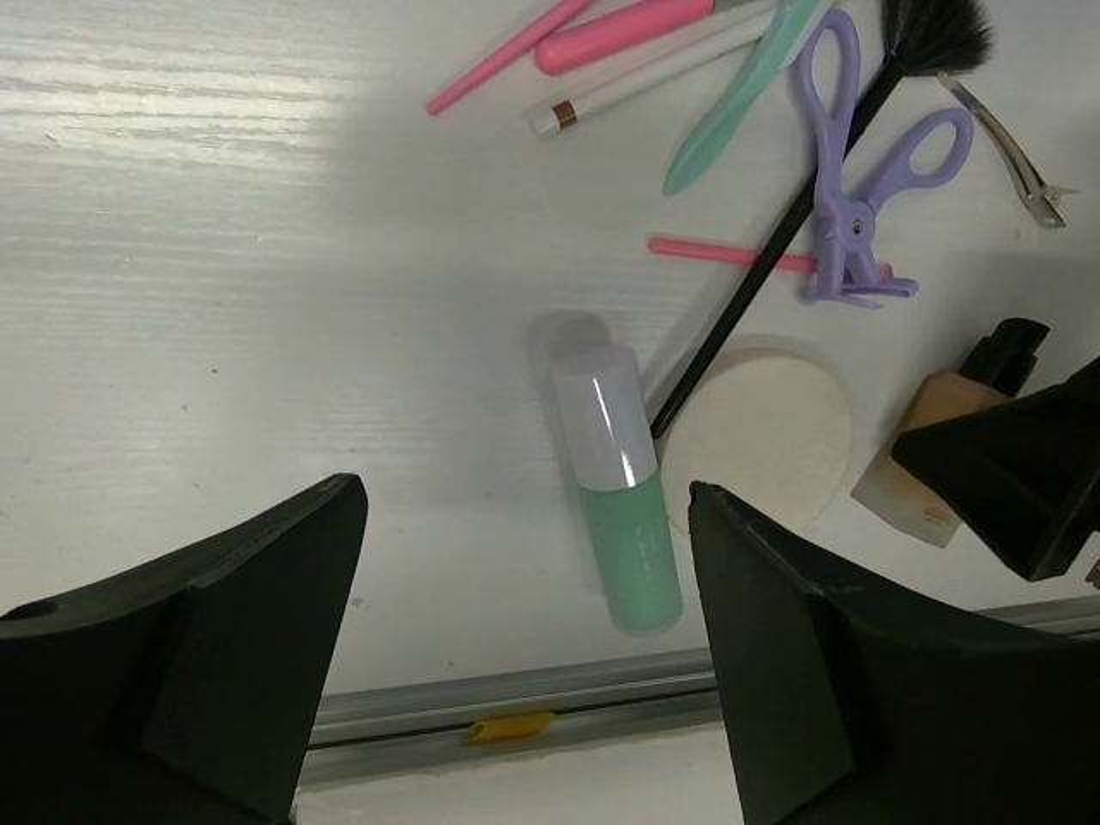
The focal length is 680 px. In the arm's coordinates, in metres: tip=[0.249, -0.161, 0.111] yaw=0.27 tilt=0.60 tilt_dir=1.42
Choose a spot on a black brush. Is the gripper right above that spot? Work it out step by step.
Black brush: pixel (934, 35)
Where the gripper would land: (458, 371)
Gap right in the image ≈ 0.170 m
Gap up in the image ≈ 0.114 m
Image right, in the arm's axes = (cos(yaw), sin(yaw)) = (cos(0.27), sin(0.27)) = (0.964, 0.267)
Image up, in the arm's axes = (-sin(yaw), cos(yaw)) = (-0.267, 0.964)
Move = gap right · image right + gap up · image up = 0.170 · (0.964, 0.267) + 0.114 · (-0.267, 0.964) = (0.133, 0.155) m
New position = tip + move = (0.249, -0.161) + (0.133, 0.155) = (0.382, -0.006) m
Length of the move = √(0.133² + 0.155²) = 0.204 m
Lined up (within 0.02 m)? 0.204 ≥ 0.02, so no
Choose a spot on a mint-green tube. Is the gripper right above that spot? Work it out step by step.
Mint-green tube: pixel (628, 519)
Where the gripper would land: (458, 371)
Gap right in the image ≈ 0.056 m
Gap up in the image ≈ -0.054 m
Image right, in the arm's axes = (cos(yaw), sin(yaw)) = (cos(0.27), sin(0.27)) = (0.964, 0.267)
Image up, in the arm's axes = (-sin(yaw), cos(yaw)) = (-0.267, 0.964)
Move = gap right · image right + gap up · image up = 0.056 · (0.964, 0.267) + (-0.054) · (-0.267, 0.964) = (0.068, -0.037) m
New position = tip + move = (0.249, -0.161) + (0.068, -0.037) = (0.317, -0.198) m
Length of the move = √(0.068² + (-0.037)²) = 0.077 m
Lined up (within 0.02 m)? 0.077 ≥ 0.02, so no
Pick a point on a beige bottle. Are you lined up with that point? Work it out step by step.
Beige bottle: pixel (994, 373)
Where the gripper would land: (458, 371)
Gap right in the image ≈ 0.215 m
Gap up in the image ≈ -0.009 m
Image right, in the arm's axes = (cos(yaw), sin(yaw)) = (cos(0.27), sin(0.27)) = (0.964, 0.267)
Image up, in the arm's axes = (-sin(yaw), cos(yaw)) = (-0.267, 0.964)
Move = gap right · image right + gap up · image up = 0.215 · (0.964, 0.267) + (-0.009) · (-0.267, 0.964) = (0.210, 0.049) m
New position = tip + move = (0.249, -0.161) + (0.210, 0.049) = (0.459, -0.112) m
Length of the move = √(0.210² + 0.049²) = 0.216 m
Lined up (within 0.02 m)? 0.216 ≥ 0.02, so no
